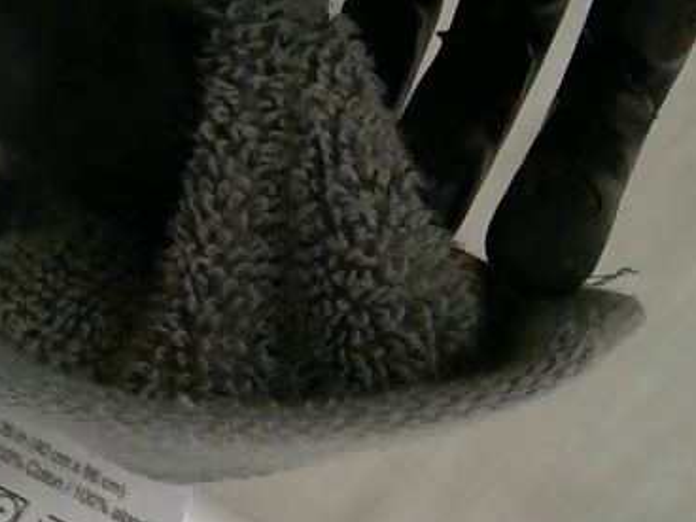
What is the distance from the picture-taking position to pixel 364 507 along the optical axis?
1.888 feet

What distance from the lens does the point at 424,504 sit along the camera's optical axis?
0.56 metres

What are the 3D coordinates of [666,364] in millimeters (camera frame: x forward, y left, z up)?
(538, -226, -74)

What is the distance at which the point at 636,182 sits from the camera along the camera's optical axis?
0.55 meters

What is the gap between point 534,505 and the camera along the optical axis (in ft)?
1.80

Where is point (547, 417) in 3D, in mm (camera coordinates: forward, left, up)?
(552, -146, -115)

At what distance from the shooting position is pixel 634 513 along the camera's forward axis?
0.53 meters

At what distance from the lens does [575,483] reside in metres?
0.54

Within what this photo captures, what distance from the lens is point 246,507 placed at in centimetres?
59.6

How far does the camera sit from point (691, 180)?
54.5 centimetres

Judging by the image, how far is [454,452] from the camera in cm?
56.4
